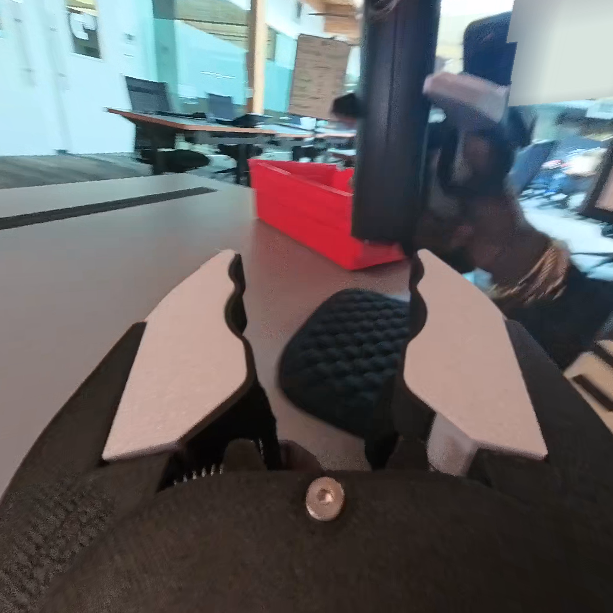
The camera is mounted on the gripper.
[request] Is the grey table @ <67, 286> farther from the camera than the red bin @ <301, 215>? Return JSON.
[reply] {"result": false}
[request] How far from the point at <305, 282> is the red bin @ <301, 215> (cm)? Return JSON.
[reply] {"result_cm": 13.2}
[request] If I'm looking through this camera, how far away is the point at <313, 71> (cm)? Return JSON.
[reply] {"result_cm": 134.5}
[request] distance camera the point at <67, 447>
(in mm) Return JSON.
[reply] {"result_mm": 66}
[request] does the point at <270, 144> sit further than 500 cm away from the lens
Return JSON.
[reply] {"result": false}
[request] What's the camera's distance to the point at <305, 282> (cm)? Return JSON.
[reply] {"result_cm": 40.0}
